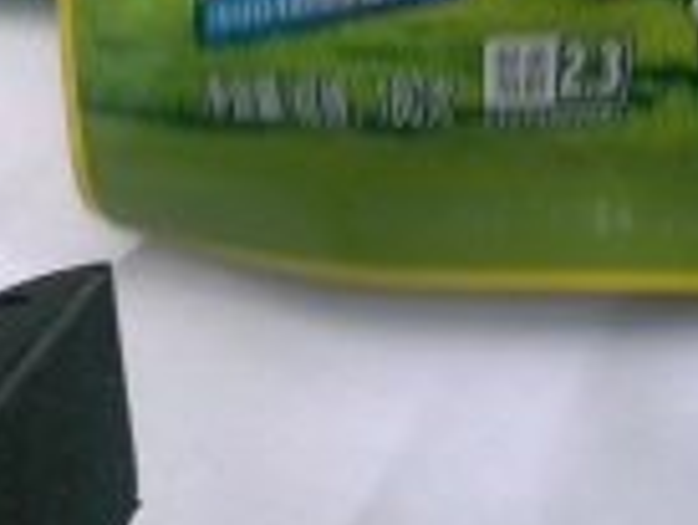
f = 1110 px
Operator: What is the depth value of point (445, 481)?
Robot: 145 mm.
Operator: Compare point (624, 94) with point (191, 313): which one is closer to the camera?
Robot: Point (624, 94).
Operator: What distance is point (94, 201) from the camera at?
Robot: 162 mm.
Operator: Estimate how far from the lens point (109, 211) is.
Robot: 162 mm.
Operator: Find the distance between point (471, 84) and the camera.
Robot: 144 mm.
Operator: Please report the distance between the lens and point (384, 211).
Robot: 149 mm.
